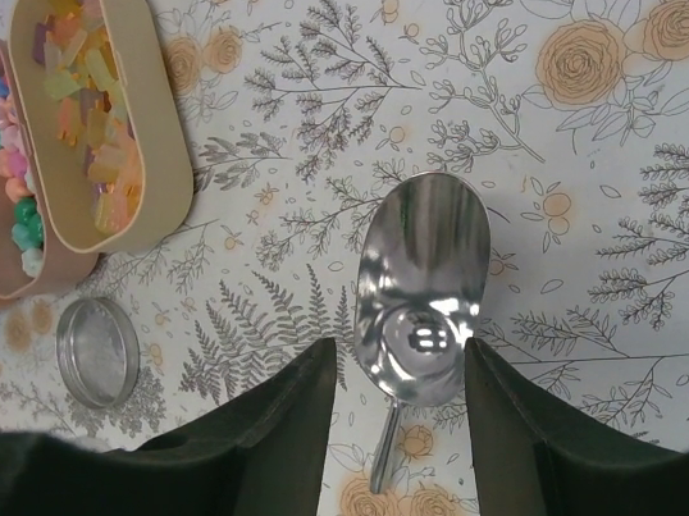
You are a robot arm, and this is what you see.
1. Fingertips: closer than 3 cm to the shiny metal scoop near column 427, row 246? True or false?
False
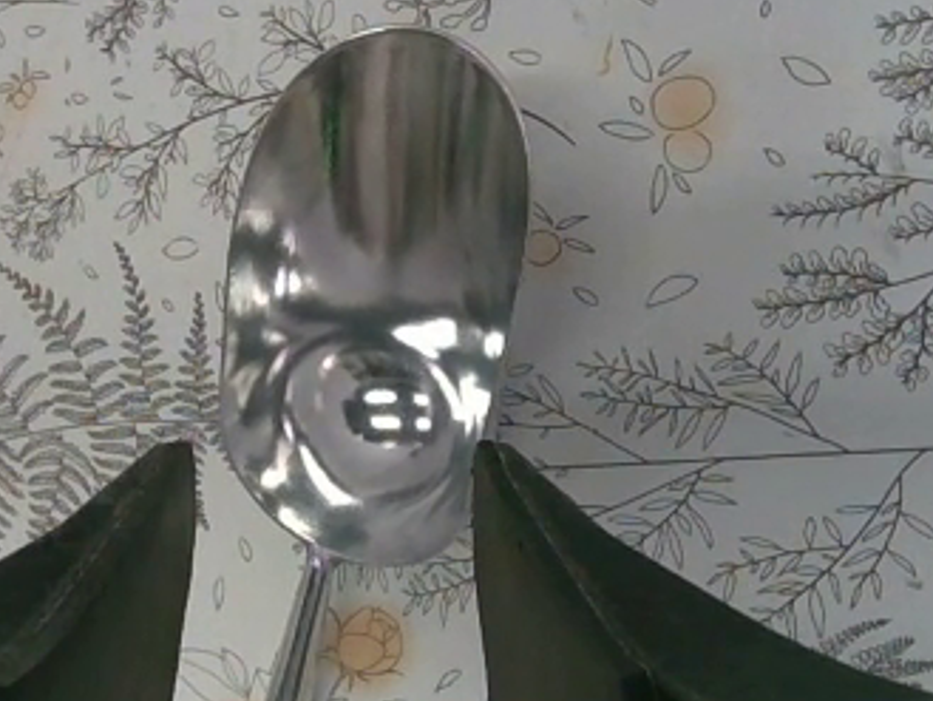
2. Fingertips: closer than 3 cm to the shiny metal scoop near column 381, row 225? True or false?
False
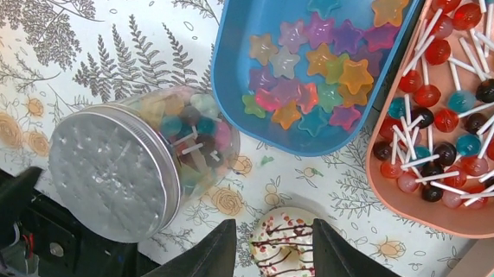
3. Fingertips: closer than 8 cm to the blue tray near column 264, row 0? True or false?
False
